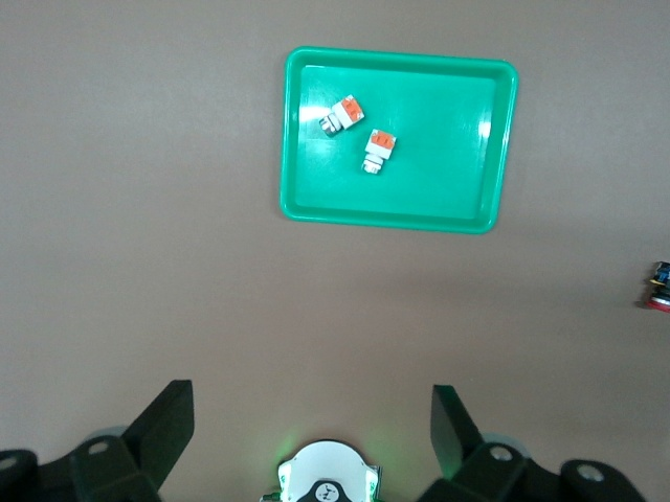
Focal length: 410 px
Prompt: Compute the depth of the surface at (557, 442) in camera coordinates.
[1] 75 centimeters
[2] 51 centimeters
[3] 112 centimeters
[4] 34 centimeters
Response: 1

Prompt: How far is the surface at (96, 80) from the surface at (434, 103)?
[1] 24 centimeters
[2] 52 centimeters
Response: 2

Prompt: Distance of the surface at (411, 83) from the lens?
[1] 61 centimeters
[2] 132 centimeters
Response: 1

